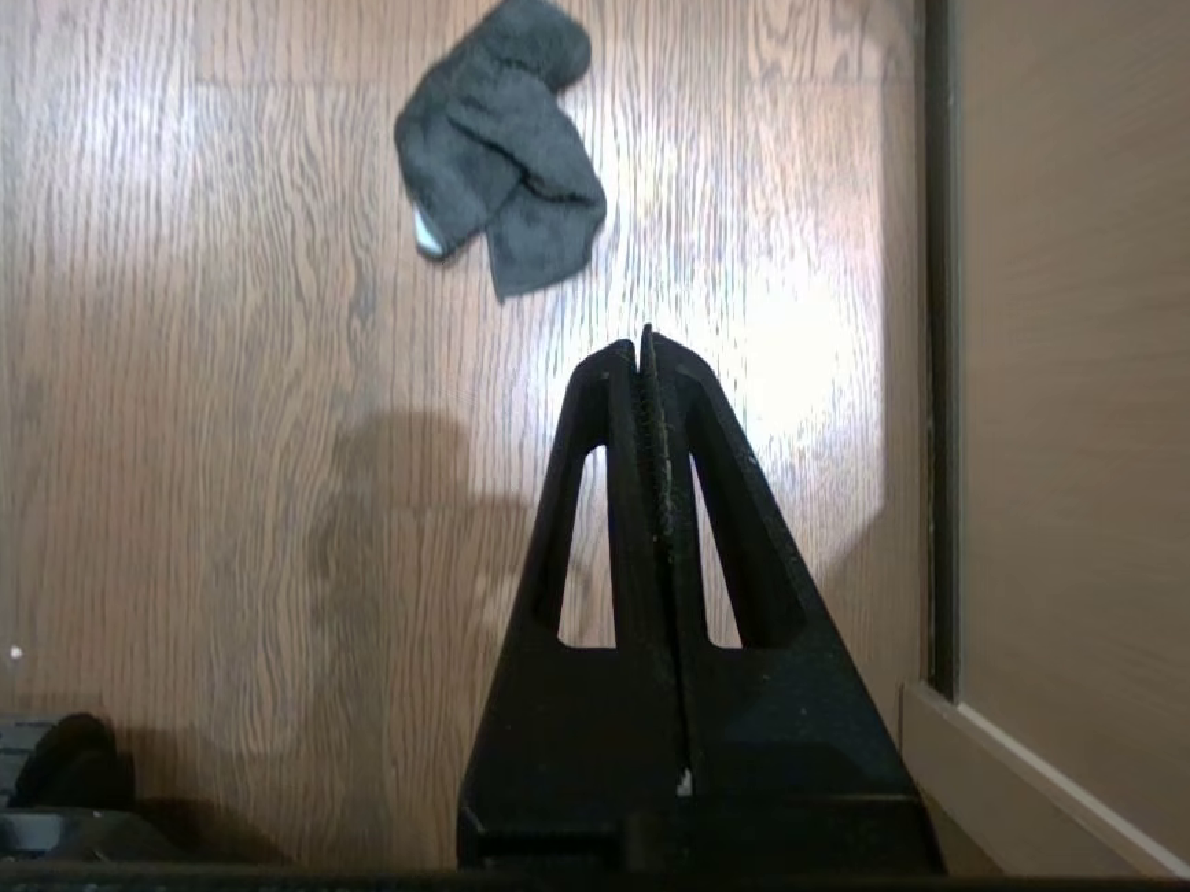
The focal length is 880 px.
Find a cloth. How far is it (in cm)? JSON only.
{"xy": [501, 180], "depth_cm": 58.2}
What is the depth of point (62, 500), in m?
0.599
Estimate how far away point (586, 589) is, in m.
0.594
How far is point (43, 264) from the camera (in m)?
0.602
